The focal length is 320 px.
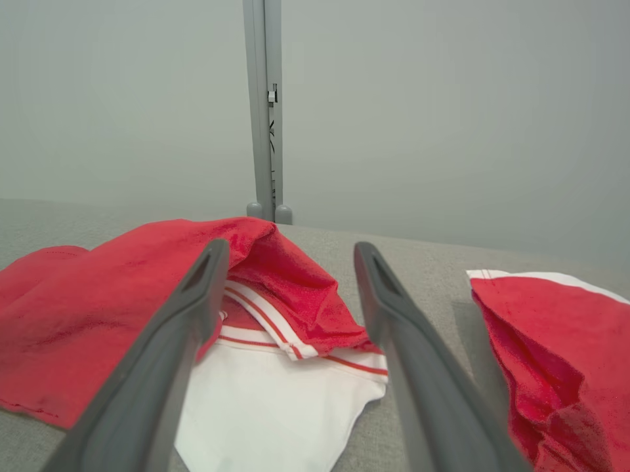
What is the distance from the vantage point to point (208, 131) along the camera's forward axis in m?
0.684

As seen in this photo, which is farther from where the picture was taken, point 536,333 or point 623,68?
point 623,68

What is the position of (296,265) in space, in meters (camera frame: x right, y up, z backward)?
(-0.014, -0.023, -0.253)

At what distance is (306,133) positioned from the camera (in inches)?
25.56

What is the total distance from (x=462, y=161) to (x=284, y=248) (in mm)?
503

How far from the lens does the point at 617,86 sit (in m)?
0.512

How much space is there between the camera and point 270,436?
19.0cm

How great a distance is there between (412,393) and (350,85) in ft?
1.992

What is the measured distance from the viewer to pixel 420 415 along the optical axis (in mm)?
64

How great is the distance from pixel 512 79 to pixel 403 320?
2.018ft

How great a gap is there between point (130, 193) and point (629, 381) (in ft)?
3.052

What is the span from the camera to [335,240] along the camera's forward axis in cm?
40.4

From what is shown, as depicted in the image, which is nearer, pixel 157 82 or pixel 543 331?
pixel 543 331

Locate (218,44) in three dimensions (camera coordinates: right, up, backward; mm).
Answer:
(-184, 366, -594)

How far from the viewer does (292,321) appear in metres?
0.245

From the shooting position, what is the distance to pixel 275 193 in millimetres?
734

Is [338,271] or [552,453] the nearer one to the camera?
[552,453]

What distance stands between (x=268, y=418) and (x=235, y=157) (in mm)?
600

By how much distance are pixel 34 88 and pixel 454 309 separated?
3.285ft

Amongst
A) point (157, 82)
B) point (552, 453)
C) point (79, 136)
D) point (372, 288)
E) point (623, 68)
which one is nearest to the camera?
point (372, 288)

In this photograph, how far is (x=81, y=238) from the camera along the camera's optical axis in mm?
377

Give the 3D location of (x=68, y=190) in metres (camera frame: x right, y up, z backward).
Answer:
(-0.693, 0.129, -0.852)

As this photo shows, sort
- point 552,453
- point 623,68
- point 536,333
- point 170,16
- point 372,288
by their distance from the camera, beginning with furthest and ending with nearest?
point 170,16, point 623,68, point 536,333, point 552,453, point 372,288
